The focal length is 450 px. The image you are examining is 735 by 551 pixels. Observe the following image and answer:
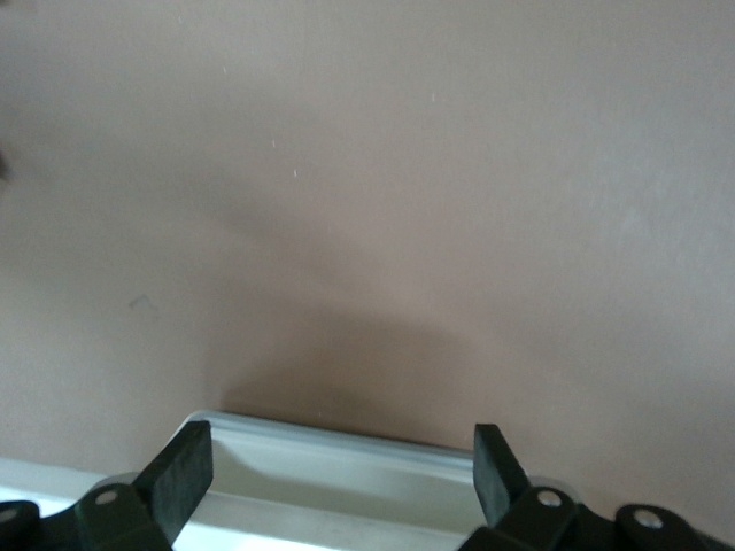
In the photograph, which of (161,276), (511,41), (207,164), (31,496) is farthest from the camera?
(31,496)

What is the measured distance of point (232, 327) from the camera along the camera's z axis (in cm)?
36.6

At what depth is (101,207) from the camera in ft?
1.139

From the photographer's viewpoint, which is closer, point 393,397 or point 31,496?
point 393,397

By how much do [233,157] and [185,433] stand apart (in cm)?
23.0

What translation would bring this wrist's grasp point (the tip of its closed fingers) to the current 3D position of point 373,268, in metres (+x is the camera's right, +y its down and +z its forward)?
(0.012, -0.072, 0.173)

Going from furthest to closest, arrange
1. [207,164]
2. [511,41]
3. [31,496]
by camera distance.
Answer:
[31,496], [207,164], [511,41]

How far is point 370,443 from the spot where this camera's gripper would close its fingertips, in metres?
0.223

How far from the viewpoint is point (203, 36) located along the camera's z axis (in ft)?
0.993

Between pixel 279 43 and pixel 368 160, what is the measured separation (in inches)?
3.84

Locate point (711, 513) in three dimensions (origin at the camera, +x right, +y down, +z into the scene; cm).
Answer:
(28.2, 19.4, 36.7)

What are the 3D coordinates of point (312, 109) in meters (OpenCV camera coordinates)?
(-0.040, -0.119, 0.309)

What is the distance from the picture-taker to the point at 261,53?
0.990 feet

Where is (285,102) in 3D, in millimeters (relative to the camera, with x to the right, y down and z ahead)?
(-60, -124, 309)

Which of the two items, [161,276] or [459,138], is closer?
[459,138]

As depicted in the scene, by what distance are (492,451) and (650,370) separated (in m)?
0.273

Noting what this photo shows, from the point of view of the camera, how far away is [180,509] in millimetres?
132

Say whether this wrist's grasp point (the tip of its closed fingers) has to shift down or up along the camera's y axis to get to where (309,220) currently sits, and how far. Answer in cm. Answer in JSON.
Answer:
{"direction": "up", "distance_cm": 10.7}

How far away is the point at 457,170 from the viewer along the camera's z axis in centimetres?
31.0

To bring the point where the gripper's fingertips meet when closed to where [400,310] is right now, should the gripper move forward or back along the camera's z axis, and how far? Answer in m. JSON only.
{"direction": "forward", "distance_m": 0.181}

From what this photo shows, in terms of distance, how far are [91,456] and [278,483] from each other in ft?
0.651

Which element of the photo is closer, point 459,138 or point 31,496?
point 459,138

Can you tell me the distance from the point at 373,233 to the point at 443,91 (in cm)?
10.8

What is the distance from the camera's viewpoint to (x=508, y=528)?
0.302 ft

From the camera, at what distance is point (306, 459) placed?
36.4 cm

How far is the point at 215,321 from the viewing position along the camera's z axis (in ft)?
1.200

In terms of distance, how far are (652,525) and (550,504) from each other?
0.066 ft
